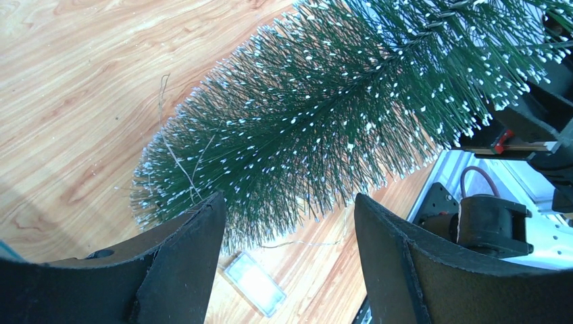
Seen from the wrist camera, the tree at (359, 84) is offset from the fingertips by 0.037 metres right.
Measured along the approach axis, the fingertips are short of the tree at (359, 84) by 0.049 metres.
